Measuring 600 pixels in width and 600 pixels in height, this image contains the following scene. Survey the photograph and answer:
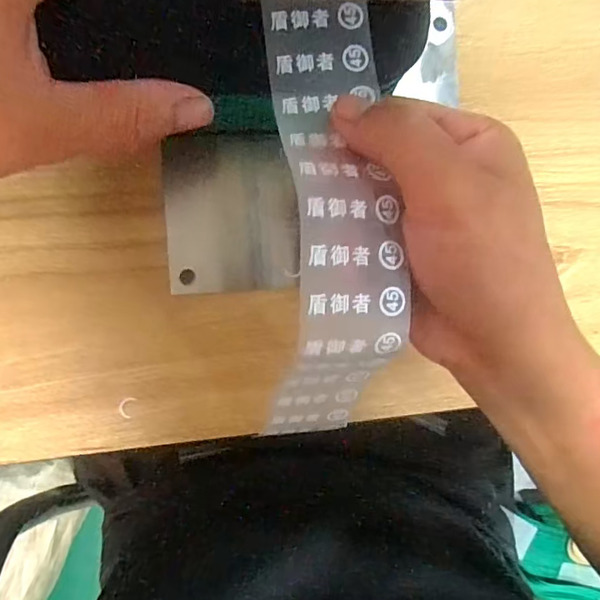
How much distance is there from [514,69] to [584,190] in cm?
7.2

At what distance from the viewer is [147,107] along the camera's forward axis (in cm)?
17.4

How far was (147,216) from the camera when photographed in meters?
0.23

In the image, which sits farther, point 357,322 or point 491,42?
point 491,42

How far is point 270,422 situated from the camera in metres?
0.22

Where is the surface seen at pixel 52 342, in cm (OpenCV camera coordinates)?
(-11.2, 1.9, 22.7)

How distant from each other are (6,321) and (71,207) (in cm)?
5.9

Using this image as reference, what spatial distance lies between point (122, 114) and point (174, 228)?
0.07 m

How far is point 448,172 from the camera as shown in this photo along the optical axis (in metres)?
0.16

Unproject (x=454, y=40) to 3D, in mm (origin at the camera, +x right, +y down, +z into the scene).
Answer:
(77, -129, 248)

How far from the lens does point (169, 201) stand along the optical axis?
233 millimetres

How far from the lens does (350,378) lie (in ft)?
0.69

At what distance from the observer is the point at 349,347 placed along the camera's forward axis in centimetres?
17.7

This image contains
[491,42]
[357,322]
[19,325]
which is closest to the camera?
[357,322]

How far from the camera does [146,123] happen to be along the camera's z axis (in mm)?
176

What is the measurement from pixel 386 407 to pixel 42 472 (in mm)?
678

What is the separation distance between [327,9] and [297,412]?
0.17m

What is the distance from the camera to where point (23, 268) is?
0.23 metres

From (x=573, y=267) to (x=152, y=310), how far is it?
21.1cm

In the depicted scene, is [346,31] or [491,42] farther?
[491,42]

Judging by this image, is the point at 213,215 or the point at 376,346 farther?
the point at 213,215

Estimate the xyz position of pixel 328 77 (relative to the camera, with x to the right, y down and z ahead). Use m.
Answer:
(0.011, -0.086, 0.193)

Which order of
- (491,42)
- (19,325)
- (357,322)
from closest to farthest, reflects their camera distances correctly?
(357,322)
(19,325)
(491,42)
